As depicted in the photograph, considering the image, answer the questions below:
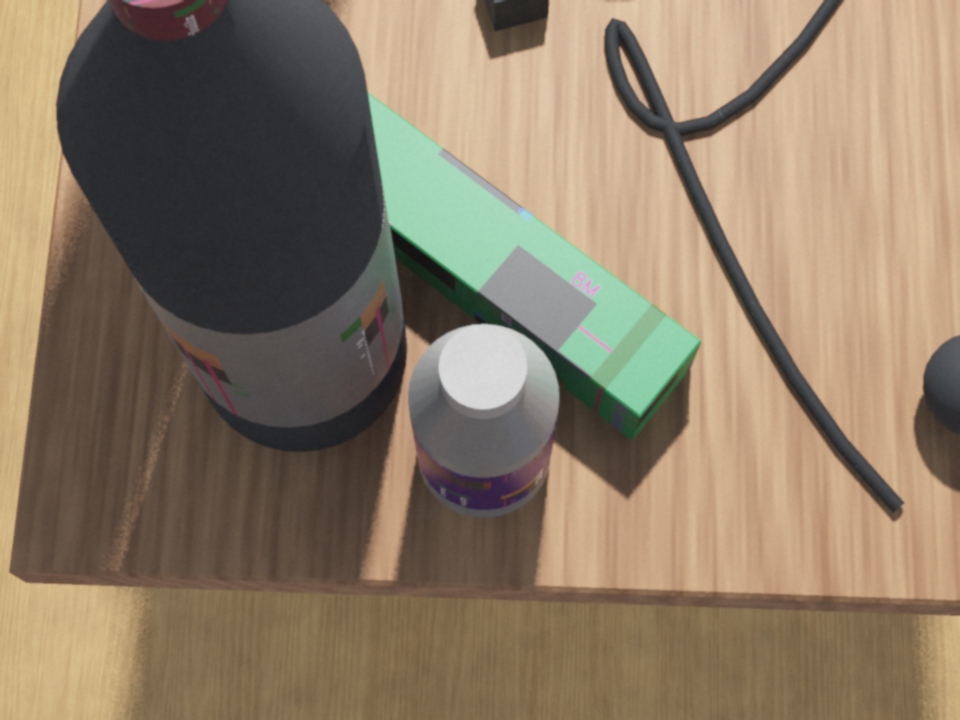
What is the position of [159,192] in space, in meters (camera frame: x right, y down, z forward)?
(-0.086, -0.045, 0.433)

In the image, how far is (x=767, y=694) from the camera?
1.519 m

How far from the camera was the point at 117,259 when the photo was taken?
0.692 metres

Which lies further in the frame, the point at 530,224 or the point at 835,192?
the point at 835,192

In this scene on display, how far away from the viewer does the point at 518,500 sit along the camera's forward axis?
643mm

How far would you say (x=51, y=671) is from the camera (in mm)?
1529

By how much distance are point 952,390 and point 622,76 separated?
0.649ft

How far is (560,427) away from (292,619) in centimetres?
92.5

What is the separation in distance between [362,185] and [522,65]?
260 mm

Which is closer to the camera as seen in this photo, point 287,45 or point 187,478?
point 287,45

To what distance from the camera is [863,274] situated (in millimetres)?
688

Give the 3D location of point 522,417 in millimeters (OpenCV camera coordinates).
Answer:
(15, 20, 568)

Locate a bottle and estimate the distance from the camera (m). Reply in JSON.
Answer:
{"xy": [483, 419], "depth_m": 0.562}

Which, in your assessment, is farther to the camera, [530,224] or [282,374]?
[530,224]

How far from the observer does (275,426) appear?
0.629m

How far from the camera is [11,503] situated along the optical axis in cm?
157.8

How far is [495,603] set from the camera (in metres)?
1.546
